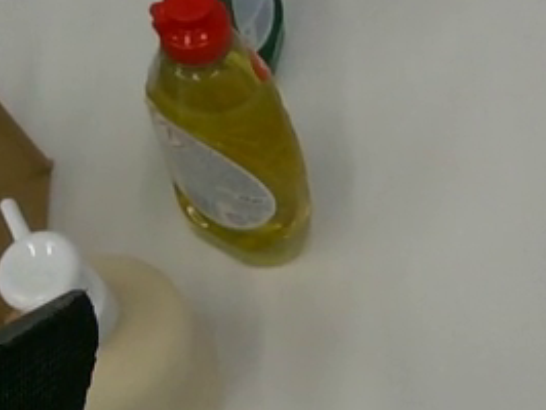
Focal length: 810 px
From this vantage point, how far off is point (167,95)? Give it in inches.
14.6 inches
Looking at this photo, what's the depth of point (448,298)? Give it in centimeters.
47.2 centimeters
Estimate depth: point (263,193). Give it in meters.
0.412 meters
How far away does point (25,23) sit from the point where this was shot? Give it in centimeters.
59.5 centimeters
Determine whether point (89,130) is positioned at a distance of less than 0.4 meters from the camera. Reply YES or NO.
NO
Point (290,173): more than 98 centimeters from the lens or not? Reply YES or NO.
NO
